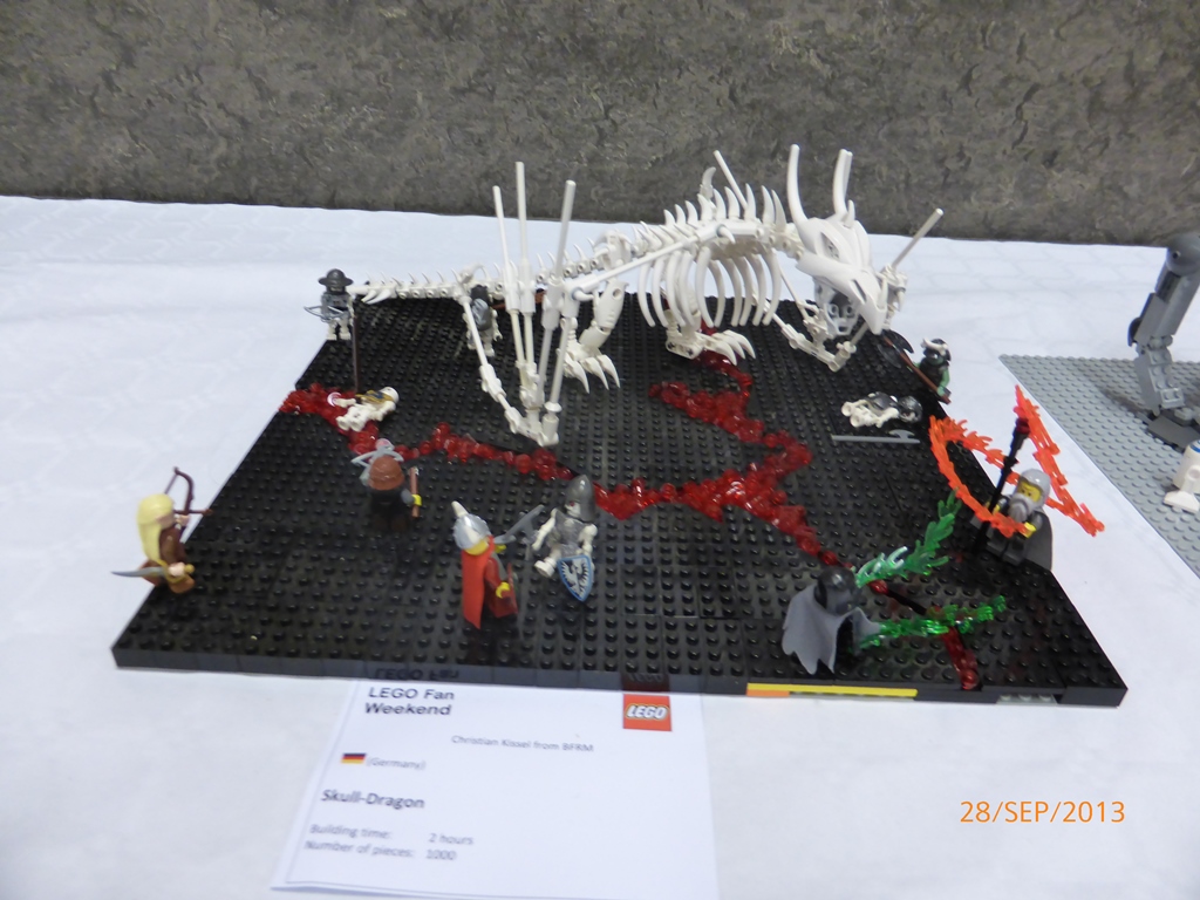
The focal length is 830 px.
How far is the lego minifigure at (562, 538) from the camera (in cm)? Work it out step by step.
Opposite edges: (578, 475), (578, 601)
Real span ≈ 5.2 cm
Span in pixels = 601 - 475 = 126 px
Depth = focal length × real span / span in pixels = 830 × 5.2 / 126 = 34.3 cm
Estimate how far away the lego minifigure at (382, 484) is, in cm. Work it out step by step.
Opposite edges: (376, 440), (408, 525)
Real span ≈ 4.1 cm
Span in pixels = √((408 - 376)² + (525 - 440)²) = 91 px
Depth = focal length × real span / span in pixels = 830 × 4.1 / 91 = 37.4 cm
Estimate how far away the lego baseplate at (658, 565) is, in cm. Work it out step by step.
Opposite edges: (111, 650), (1127, 690)
Real span ≈ 58.0 cm
Span in pixels = √((1127 - 111)² + (690 - 650)²) = 1017 px
Depth = focal length × real span / span in pixels = 830 × 58.0 / 1017 = 47.3 cm
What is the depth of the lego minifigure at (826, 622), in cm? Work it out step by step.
Opposite edges: (785, 653), (859, 587)
Real span ≈ 3.7 cm
Span in pixels = √((859 - 785)² + (653 - 587)²) = 99 px
Depth = focal length × real span / span in pixels = 830 × 3.7 / 99 = 31.0 cm
